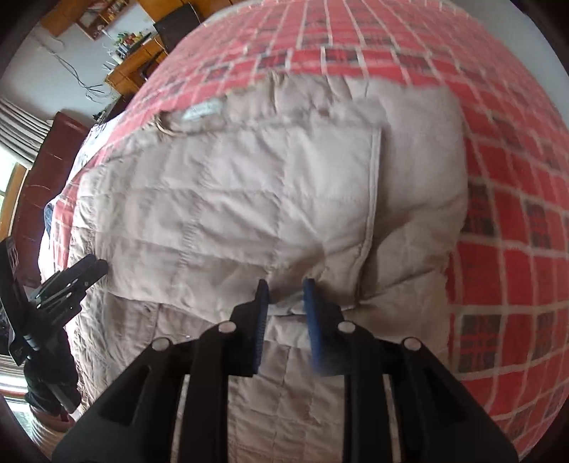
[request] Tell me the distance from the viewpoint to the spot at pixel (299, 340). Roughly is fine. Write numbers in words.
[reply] Twelve centimetres.
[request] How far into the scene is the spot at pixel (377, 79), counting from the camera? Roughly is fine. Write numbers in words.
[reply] Fifteen centimetres.
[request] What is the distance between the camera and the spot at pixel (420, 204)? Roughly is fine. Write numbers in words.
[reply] Eleven centimetres.
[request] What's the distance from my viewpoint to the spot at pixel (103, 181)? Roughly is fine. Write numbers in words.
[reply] Twenty-one centimetres.
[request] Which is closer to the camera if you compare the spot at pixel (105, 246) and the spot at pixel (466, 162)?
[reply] The spot at pixel (466, 162).
